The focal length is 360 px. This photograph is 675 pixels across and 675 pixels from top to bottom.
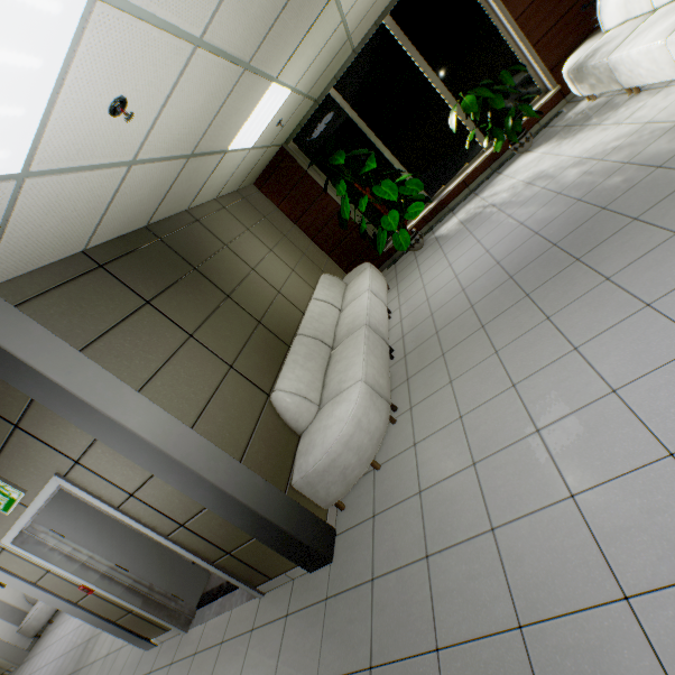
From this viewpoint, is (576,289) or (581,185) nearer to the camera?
(576,289)

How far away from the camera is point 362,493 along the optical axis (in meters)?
3.36

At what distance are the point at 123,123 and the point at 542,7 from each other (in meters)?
6.97

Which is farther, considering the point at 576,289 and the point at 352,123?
the point at 352,123

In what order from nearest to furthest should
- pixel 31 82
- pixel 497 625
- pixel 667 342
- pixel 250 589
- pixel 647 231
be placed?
pixel 31 82, pixel 497 625, pixel 667 342, pixel 647 231, pixel 250 589

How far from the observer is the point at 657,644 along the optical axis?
55.2 inches

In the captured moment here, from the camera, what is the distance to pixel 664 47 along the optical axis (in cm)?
364

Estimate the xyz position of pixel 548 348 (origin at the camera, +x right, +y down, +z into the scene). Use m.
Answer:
(1.65, 0.08, 2.84)

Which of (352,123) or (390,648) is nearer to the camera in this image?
(390,648)

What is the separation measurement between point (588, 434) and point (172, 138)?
3.79 metres

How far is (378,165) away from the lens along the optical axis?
23.9 feet

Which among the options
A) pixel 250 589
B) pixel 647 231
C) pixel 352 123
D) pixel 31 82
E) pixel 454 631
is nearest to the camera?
pixel 31 82

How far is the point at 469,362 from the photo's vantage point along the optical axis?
3480mm

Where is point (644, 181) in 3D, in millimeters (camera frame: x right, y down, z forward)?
(2808, -1433, 3336)

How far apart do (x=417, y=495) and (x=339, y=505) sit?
892 millimetres

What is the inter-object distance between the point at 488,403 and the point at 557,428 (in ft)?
2.10

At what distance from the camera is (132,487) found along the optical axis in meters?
2.88

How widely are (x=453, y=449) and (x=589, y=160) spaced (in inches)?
156

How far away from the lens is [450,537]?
237cm

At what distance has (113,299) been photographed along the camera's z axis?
3.13m

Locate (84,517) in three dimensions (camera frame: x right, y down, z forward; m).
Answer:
(-2.85, 2.03, 3.99)

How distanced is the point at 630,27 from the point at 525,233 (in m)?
2.90

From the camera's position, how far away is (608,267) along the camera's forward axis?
294 cm
